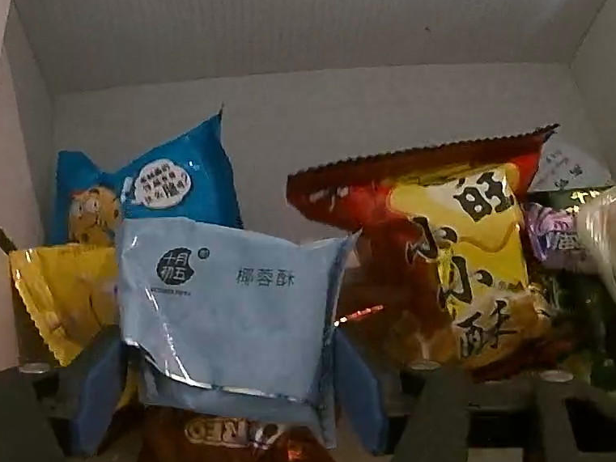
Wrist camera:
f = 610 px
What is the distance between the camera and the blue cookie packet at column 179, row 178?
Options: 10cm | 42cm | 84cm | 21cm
21cm
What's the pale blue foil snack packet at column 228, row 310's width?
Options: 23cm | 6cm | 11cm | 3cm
6cm
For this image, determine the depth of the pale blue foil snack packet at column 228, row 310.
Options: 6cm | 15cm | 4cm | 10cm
15cm
